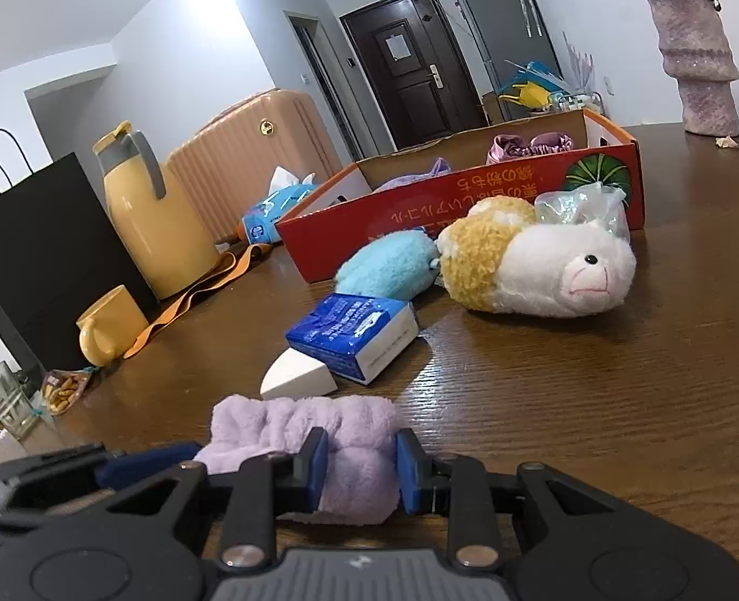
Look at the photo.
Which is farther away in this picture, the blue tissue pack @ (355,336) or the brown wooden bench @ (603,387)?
the blue tissue pack

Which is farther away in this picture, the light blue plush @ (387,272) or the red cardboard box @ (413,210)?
the red cardboard box

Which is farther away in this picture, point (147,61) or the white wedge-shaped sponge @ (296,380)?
point (147,61)

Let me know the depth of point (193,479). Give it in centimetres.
7.6 cm

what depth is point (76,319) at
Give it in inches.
19.4 in

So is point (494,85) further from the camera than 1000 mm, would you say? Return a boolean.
true

